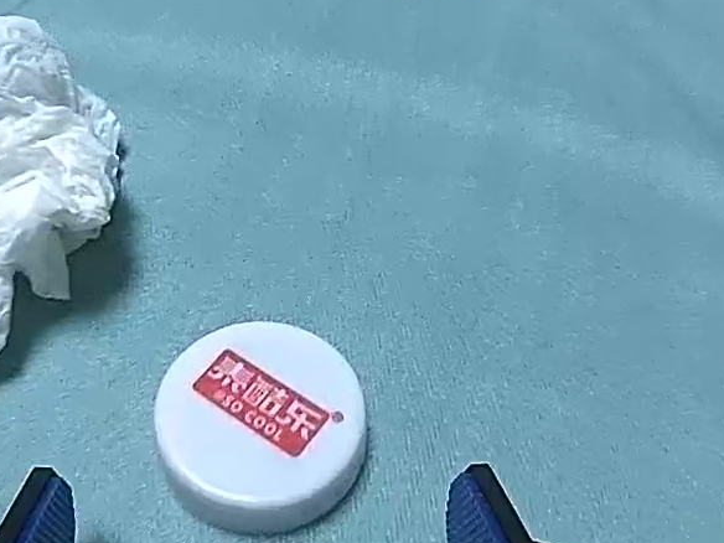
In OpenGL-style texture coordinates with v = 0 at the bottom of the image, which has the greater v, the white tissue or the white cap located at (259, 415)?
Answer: The white tissue.
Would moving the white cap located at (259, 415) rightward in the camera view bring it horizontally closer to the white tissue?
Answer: No.
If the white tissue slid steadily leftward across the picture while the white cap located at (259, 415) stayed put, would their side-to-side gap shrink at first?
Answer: No.
